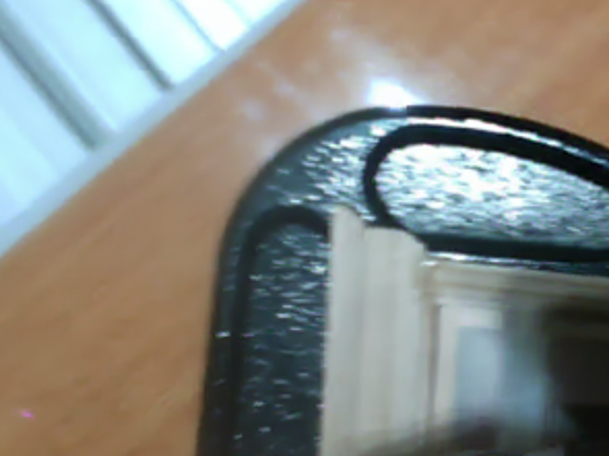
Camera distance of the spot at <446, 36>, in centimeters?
25.2 centimeters

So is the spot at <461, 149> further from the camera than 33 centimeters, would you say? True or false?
false

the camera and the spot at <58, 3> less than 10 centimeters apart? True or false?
false

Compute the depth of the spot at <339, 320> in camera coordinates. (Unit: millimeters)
223 millimeters

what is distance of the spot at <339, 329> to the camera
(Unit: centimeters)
22.3 centimeters

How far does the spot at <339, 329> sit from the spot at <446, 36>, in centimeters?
8.7 centimeters

